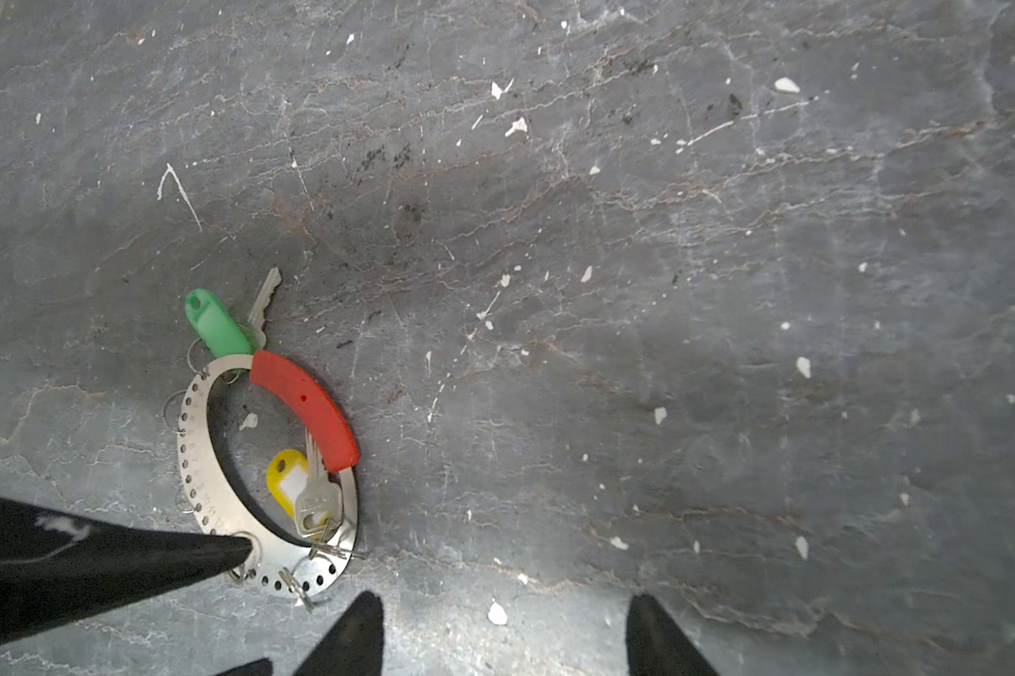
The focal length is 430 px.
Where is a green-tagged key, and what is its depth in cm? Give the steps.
Location: (218, 325)
Edge pixels: (189, 294), (240, 354)
Size in the image = √((240 − 189)² + (354 − 294)²) = 79 px
Real size ≈ 4.2 cm
Depth = focal length × real size ÷ size in the image = 430 × 4.2 ÷ 79 = 22.9 cm
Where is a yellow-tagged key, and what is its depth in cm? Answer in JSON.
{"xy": [287, 482], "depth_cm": 21.2}
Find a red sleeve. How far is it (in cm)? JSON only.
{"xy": [308, 408], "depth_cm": 21.1}
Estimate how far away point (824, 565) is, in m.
0.140
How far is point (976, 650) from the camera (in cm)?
12.5
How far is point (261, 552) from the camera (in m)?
0.211
